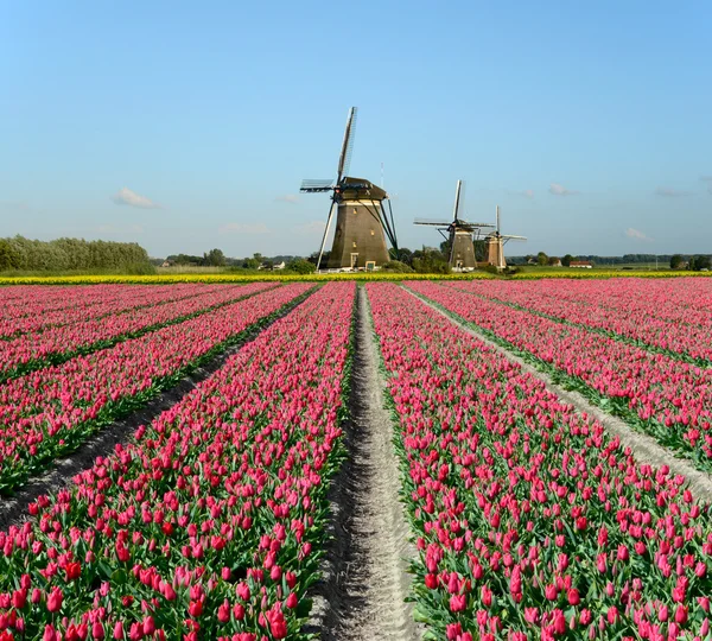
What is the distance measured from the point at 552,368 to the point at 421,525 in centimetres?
867

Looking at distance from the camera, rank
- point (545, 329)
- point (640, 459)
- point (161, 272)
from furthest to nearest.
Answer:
point (161, 272) → point (545, 329) → point (640, 459)

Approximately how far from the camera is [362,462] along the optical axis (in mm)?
8492

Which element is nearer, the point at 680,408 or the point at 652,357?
the point at 680,408

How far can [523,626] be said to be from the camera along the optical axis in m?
3.62

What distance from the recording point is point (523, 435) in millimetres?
7312

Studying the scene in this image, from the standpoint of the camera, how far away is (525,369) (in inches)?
568

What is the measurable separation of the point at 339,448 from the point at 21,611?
13.8 ft

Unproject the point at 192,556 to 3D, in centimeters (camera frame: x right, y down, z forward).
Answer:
(-124, 179, 443)

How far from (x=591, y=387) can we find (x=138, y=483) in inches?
337

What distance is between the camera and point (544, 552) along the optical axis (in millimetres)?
4410

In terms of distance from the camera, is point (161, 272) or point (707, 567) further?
point (161, 272)

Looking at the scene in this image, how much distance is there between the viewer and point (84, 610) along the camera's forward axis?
412 centimetres

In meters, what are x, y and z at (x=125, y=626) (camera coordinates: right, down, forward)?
(-1.49, 1.98, 3.78)

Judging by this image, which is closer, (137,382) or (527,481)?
(527,481)

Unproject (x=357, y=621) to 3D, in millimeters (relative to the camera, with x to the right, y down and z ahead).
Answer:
(14, 2416, 4691)

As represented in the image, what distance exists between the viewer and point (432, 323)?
771 inches

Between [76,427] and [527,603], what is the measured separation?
6.54 m

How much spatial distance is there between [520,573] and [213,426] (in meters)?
5.28

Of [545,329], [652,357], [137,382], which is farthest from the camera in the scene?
[545,329]

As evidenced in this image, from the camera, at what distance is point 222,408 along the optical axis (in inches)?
348

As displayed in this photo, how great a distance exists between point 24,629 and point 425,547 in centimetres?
285

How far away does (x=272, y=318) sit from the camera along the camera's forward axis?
79.5 ft
